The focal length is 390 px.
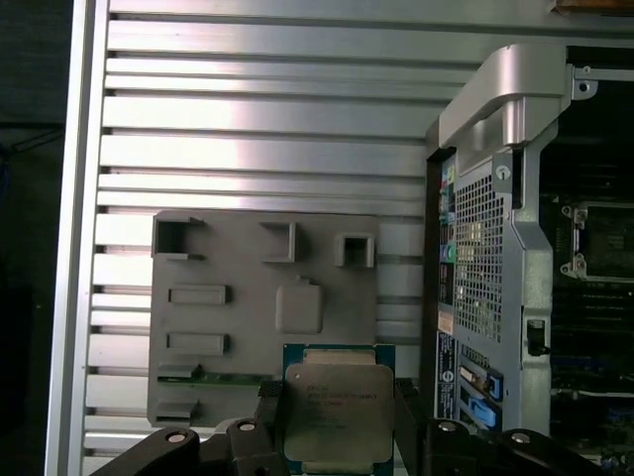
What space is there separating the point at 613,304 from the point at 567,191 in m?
0.11

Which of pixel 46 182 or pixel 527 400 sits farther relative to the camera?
pixel 46 182

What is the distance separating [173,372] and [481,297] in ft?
0.88

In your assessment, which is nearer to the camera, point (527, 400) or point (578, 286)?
point (527, 400)

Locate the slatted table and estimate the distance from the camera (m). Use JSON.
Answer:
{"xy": [248, 129], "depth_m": 0.395}

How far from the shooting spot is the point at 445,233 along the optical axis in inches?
14.14

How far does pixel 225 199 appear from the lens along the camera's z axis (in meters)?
0.39

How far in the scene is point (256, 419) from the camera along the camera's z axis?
0.370 feet

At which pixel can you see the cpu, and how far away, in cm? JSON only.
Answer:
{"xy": [338, 413], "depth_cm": 15.1}

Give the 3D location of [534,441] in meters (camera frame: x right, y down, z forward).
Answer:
(0.058, 0.053, 0.103)

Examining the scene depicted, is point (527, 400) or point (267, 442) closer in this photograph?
point (267, 442)

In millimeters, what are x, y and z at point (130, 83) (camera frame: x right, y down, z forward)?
(-189, -162, 398)

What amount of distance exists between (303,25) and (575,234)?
0.34 meters

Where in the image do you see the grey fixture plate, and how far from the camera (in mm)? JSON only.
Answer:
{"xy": [263, 297], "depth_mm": 380}

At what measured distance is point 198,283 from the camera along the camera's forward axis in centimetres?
38.0

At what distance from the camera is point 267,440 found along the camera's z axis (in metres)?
0.10

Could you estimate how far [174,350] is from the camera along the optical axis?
0.37 metres

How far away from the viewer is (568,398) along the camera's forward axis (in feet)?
1.00

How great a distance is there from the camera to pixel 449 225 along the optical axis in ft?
1.14

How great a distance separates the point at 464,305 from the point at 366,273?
10.3cm
